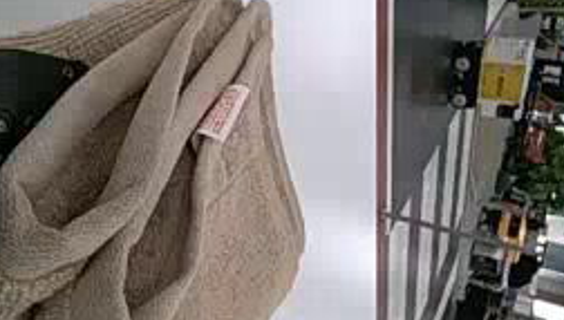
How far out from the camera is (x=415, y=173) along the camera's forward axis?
4299 millimetres

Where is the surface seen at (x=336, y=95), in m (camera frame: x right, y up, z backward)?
(0.047, 0.056, -0.416)

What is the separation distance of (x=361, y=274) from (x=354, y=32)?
0.303 metres

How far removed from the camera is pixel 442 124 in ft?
16.005

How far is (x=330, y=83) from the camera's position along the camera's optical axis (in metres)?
0.399

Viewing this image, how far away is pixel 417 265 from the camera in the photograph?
196.45 inches

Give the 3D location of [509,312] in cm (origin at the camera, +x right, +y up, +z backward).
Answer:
(456.3, -305.4, -982.7)

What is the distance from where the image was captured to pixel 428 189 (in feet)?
15.997

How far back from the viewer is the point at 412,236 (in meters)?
4.613

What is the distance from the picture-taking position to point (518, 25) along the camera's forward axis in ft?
26.056

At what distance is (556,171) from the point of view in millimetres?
9823

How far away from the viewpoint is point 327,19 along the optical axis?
373 millimetres

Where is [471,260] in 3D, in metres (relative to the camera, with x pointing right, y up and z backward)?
(3.145, -1.671, -8.126)
